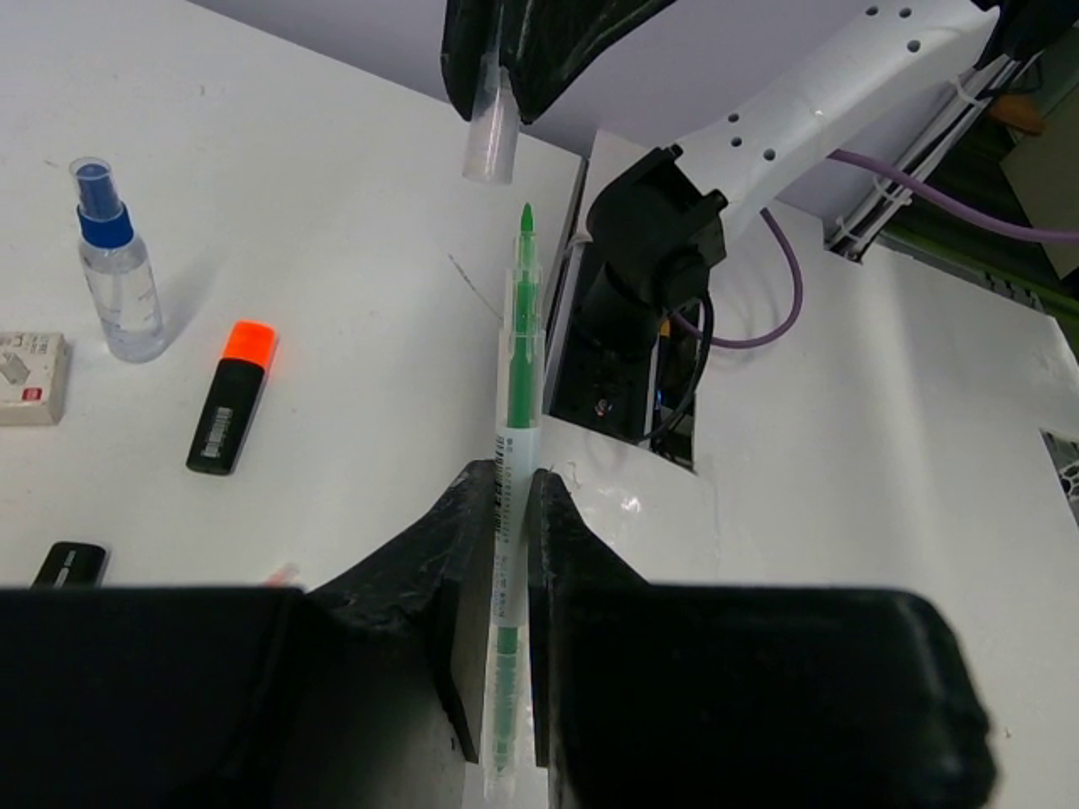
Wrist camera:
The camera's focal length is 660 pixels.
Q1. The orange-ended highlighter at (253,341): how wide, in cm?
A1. 2.7 cm.

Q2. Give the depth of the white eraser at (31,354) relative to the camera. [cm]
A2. 36.6 cm.

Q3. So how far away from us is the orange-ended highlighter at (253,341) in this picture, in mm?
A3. 416 mm.

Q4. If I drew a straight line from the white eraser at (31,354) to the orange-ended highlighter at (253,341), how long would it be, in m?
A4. 0.116 m.

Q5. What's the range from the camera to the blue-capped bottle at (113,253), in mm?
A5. 336 mm.

